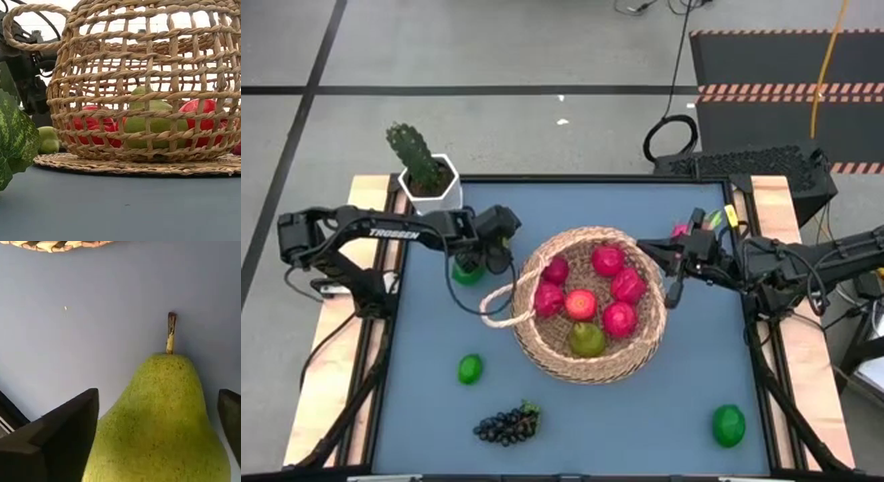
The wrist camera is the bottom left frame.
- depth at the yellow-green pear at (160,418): 9.2 cm
